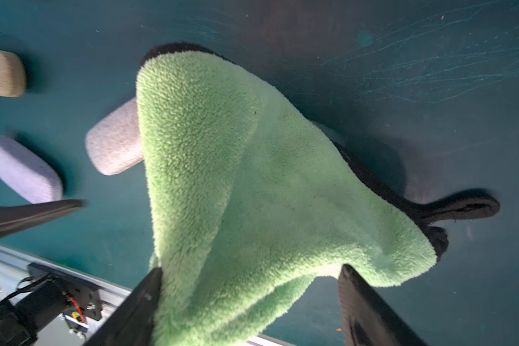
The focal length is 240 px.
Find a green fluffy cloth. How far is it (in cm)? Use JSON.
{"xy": [264, 211], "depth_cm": 12.6}
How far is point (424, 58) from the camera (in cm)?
18.9
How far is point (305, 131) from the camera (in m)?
0.17
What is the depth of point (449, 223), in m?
0.21
